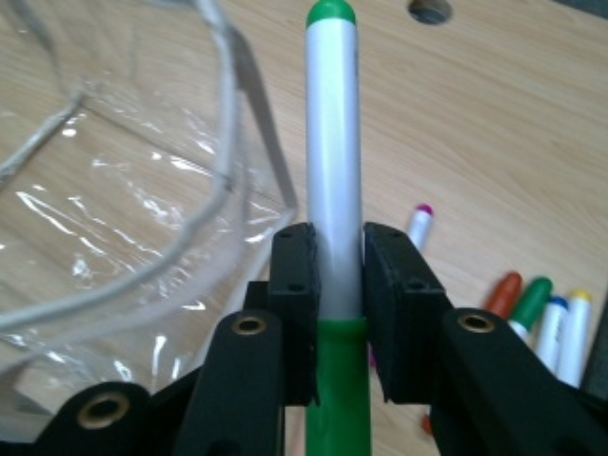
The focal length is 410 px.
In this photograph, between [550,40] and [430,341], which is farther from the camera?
[550,40]

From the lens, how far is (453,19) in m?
0.448

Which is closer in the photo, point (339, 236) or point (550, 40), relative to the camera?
point (339, 236)

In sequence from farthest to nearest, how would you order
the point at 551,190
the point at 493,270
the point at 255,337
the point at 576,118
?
1. the point at 576,118
2. the point at 551,190
3. the point at 493,270
4. the point at 255,337

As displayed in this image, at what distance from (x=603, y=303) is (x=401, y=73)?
0.269 meters

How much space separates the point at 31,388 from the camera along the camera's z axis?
0.285 metres

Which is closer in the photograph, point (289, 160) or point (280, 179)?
point (280, 179)

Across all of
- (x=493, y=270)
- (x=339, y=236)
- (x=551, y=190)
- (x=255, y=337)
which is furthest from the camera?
(x=551, y=190)

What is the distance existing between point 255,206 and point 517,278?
0.216 metres

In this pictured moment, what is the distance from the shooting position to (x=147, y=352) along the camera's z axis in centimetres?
29.8

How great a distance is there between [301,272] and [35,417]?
0.294 metres

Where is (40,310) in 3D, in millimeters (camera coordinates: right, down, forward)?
(-195, 61, 303)

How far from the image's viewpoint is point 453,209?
35.0 centimetres

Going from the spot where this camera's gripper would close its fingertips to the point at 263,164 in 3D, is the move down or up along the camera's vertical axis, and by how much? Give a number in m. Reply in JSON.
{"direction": "up", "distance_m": 0.063}

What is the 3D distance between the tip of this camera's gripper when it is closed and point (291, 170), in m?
0.259

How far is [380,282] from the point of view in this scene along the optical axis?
0.086 m

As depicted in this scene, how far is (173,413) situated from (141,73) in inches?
16.54

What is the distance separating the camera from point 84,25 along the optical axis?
1.451 ft

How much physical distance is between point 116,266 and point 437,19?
41.0 centimetres

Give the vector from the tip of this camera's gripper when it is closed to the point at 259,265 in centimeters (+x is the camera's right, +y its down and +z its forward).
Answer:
(-4.3, 2.2, 20.7)

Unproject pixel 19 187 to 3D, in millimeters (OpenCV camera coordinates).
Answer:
(-246, -35, 354)

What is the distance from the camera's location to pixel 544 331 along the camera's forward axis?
0.966ft

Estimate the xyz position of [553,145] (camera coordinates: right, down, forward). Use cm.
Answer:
(23.0, -7.6, 37.9)

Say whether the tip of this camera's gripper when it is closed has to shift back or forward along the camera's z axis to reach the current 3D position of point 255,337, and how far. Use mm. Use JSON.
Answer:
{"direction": "back", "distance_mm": 45}

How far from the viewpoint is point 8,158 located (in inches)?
14.46

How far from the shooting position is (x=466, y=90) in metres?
0.406

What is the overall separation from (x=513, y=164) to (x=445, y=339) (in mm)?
351
